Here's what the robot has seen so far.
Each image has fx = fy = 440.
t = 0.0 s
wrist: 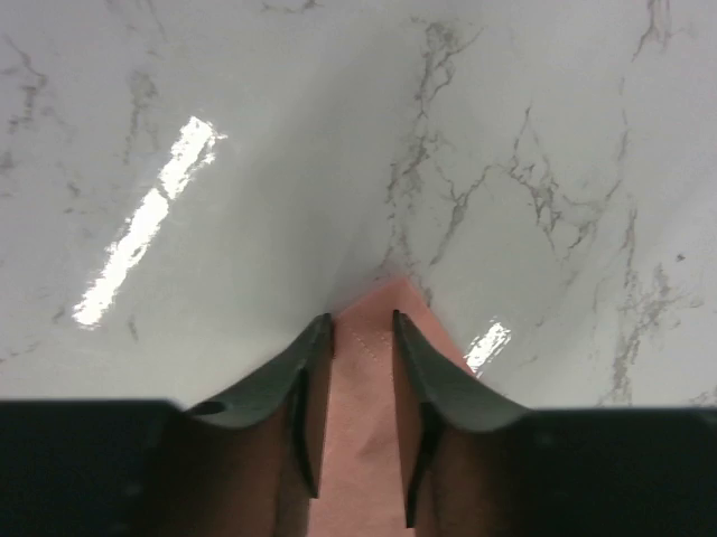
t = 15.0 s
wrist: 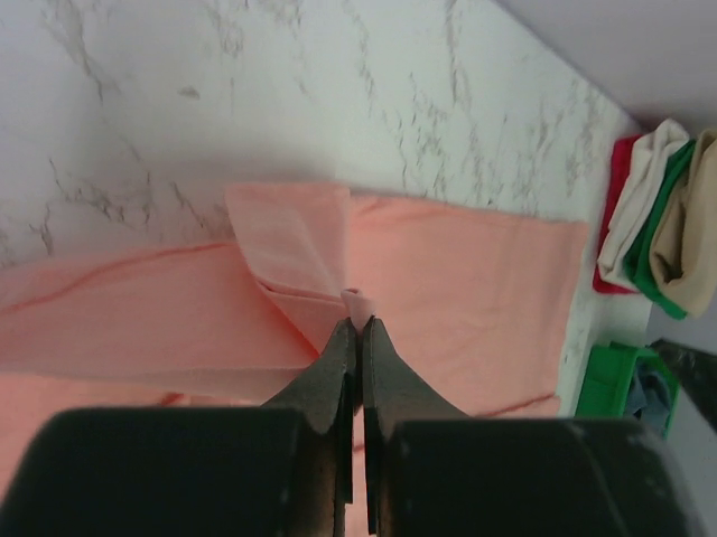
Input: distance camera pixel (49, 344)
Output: 20.9 centimeters
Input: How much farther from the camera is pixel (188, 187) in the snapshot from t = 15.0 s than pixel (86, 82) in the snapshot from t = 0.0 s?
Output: 14.6 centimeters
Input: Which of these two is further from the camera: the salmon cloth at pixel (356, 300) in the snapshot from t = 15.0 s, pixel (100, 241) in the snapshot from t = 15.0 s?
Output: pixel (100, 241) in the snapshot from t = 15.0 s
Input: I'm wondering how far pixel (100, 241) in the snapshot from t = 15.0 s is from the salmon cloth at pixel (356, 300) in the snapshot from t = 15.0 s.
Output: 17.1 centimeters
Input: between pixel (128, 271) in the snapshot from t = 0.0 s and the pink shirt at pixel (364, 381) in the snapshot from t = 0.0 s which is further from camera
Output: the pink shirt at pixel (364, 381) in the snapshot from t = 0.0 s
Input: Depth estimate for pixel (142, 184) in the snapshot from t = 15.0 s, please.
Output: 24.6 centimeters
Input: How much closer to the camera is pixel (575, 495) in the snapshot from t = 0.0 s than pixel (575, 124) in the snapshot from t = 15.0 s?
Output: 48.4 centimeters
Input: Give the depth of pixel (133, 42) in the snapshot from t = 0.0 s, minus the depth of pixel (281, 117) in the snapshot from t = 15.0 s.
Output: -17.6 centimeters
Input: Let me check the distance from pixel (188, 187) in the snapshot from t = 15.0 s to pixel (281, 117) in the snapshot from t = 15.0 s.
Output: 7.8 centimeters
